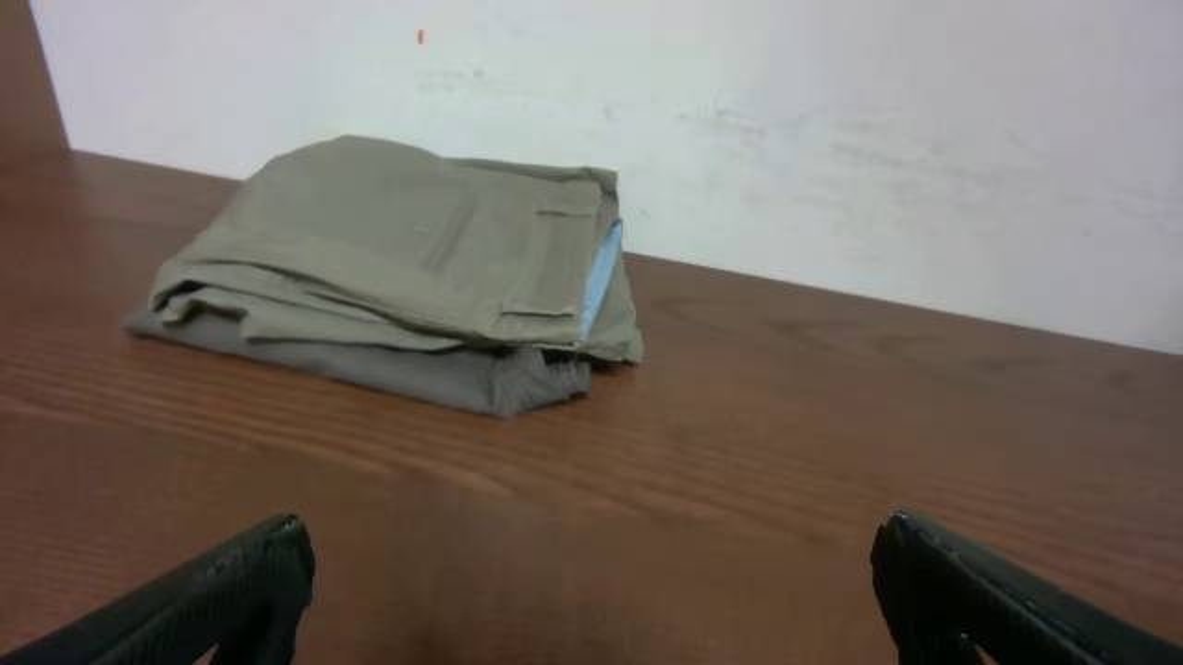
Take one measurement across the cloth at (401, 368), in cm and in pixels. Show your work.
Physical size ≈ 25.1 cm
Opposite edges: (190, 346), (585, 389)
Apparent size = √((585 - 190)² + (389 - 346)²) = 397 px
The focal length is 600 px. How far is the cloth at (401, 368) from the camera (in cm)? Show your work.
Distance = focal length · physical size / apparent size = 600 · 25.1 / 397 = 37.9 cm
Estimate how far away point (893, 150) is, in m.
0.551
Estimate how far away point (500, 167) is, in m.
0.570
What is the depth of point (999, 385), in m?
0.519
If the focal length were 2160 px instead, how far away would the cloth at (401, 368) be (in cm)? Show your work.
Distance = focal length · physical size / apparent size = 2160 · 25.1 / 397 = 136.6 cm
